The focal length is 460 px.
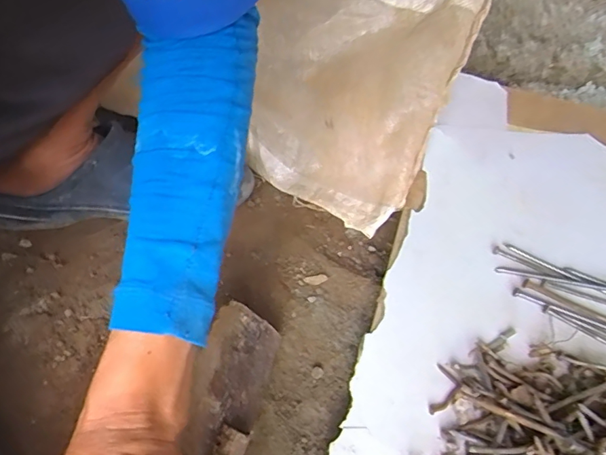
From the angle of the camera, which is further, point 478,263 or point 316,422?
point 478,263

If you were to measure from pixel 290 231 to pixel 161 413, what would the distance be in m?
0.25

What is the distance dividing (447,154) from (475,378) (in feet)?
0.90

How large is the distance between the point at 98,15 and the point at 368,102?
30.1 centimetres

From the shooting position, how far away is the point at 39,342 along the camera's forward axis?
346 millimetres

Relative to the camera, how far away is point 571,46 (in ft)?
2.43

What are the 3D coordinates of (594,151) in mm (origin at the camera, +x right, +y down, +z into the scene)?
(325, -85, 548)

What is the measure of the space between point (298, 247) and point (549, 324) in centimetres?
21.8

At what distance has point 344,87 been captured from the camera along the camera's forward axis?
1.740 feet

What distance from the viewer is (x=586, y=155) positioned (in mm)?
539

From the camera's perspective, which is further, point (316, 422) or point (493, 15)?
point (493, 15)

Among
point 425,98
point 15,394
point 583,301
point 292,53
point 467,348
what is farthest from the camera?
point 292,53

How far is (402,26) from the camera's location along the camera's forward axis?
1.732 feet

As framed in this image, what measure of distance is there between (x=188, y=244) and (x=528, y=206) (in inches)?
14.64

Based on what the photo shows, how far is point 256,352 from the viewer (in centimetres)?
33.0

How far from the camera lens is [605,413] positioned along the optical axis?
0.34 metres

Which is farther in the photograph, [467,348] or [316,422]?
[467,348]

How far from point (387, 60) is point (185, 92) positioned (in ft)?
1.04

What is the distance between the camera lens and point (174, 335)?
0.793 ft

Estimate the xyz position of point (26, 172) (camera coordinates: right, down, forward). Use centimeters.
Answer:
(-24.2, -4.8, 38.8)

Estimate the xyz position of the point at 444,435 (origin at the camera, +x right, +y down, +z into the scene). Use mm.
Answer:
(95, 141, 322)

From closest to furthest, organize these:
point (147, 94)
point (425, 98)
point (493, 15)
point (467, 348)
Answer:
point (147, 94), point (467, 348), point (425, 98), point (493, 15)

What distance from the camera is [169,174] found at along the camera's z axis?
252mm
